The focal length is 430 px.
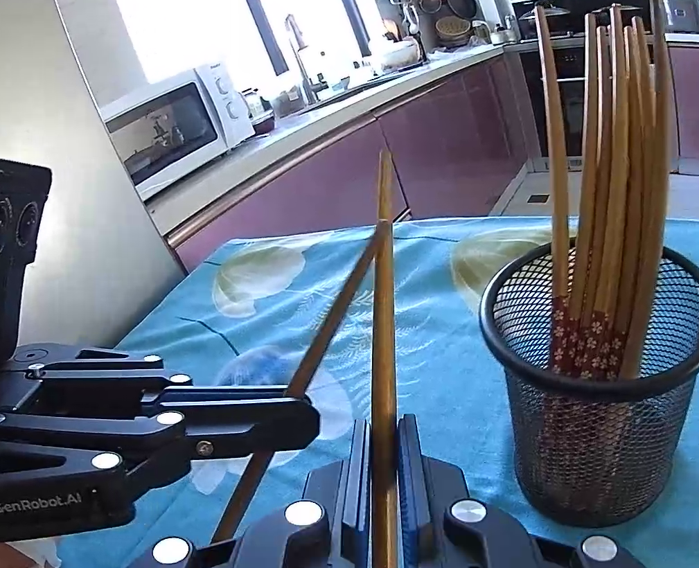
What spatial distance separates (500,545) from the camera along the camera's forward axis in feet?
0.201

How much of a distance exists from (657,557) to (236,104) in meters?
1.167

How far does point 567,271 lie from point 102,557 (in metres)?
0.332

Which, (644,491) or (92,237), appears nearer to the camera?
(644,491)

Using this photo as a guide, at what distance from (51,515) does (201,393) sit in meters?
0.069

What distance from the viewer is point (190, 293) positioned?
1.727 ft

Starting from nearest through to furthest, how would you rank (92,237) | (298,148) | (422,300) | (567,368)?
1. (567,368)
2. (422,300)
3. (92,237)
4. (298,148)

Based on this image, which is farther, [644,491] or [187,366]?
[187,366]

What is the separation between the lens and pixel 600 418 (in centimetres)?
10.8

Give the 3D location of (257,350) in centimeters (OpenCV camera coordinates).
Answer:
(-8.0, 5.6, 35.8)

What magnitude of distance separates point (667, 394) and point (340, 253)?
356mm

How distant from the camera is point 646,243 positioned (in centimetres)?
13.0

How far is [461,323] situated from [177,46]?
1.580 metres

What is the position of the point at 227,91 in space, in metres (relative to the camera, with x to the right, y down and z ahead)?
(-0.319, -0.502, 0.995)

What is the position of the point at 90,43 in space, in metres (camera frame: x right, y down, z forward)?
(-0.801, -0.756, 0.976)

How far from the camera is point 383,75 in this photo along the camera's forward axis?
6.265 feet

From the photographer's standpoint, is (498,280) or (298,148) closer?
(498,280)

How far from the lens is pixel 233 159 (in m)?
0.887

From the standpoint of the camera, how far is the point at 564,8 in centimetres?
180.9

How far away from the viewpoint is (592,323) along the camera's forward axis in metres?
0.144

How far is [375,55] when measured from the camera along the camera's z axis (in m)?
2.002

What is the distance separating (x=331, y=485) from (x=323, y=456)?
160 millimetres

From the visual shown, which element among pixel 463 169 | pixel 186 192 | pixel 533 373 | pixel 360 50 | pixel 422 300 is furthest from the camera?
pixel 360 50
